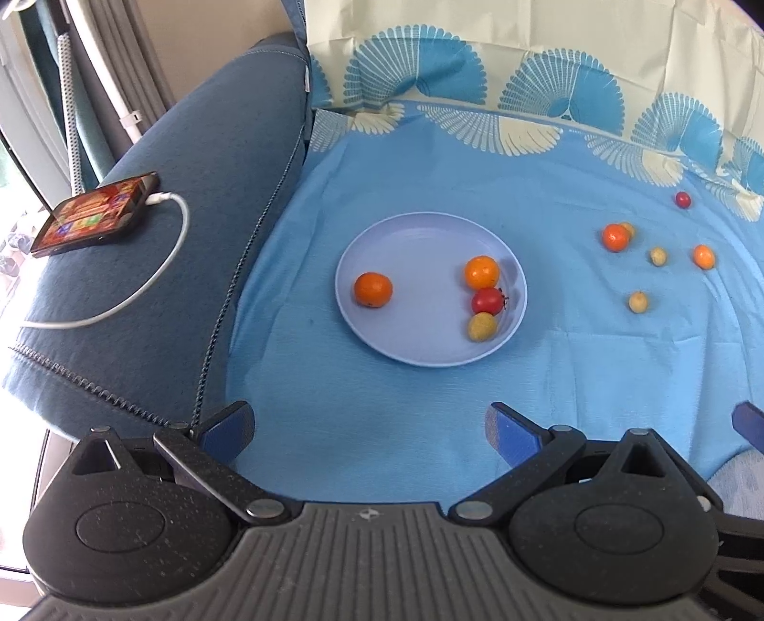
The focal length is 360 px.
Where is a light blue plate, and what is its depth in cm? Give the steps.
Pixel: (423, 253)
Edge pixels: (335, 289), (526, 289)
Apparent span = 526 - 335 = 191 px
Actual span ≈ 19.2 cm
Depth = focal length × actual span / apparent span = 360 × 19.2 / 191 = 36.2 cm
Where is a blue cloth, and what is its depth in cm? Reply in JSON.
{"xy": [351, 423], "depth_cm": 29.8}
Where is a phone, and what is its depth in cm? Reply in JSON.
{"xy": [99, 216], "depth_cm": 23.0}
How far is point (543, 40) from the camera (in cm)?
41.6
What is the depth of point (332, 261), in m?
0.395
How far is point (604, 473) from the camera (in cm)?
6.4
